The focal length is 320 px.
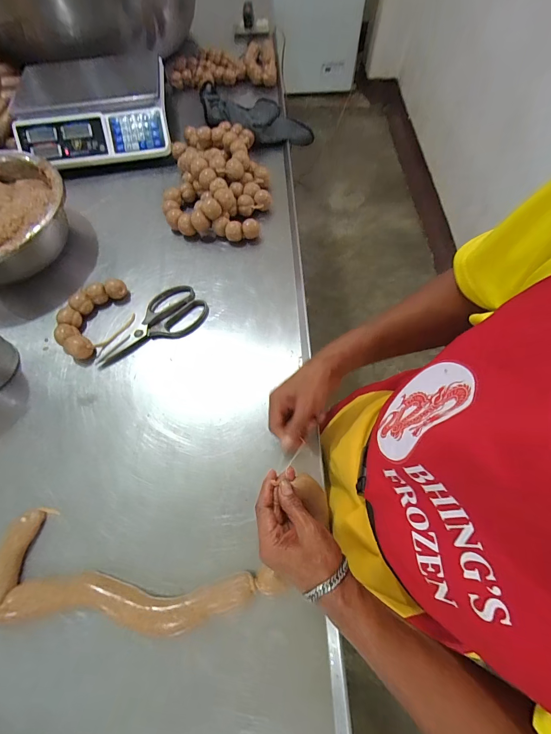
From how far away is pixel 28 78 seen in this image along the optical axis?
765 millimetres

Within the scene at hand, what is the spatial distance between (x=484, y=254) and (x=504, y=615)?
0.295 metres

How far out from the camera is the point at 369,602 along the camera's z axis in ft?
1.011

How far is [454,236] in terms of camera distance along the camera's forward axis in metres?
1.629

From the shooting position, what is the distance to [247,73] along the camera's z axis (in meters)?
0.844

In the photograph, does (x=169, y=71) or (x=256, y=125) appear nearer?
(x=256, y=125)

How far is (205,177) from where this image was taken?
24.78 inches

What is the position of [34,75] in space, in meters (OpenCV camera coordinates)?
(-0.579, -0.701, 0.763)

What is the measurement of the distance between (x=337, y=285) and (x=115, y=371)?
1.233 meters

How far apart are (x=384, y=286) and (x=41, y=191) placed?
1384mm

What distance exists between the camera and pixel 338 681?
35.4 cm

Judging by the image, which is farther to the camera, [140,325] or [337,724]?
[140,325]

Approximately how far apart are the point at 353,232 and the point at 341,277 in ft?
1.174

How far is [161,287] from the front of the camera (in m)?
0.595

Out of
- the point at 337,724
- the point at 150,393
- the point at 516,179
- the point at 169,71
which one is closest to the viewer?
the point at 337,724

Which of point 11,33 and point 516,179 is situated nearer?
point 11,33

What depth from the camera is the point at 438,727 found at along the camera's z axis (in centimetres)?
25.4

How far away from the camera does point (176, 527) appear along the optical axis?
0.426 m

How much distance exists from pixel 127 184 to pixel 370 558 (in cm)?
84.0

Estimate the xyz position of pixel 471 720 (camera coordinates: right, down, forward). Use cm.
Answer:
(15.2, 27.4, 24.6)

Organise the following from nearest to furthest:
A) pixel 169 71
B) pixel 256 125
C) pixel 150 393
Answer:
pixel 150 393
pixel 256 125
pixel 169 71

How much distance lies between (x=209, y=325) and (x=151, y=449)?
0.734 feet

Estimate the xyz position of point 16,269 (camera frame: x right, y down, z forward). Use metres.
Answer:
(-0.460, -0.173, 0.564)
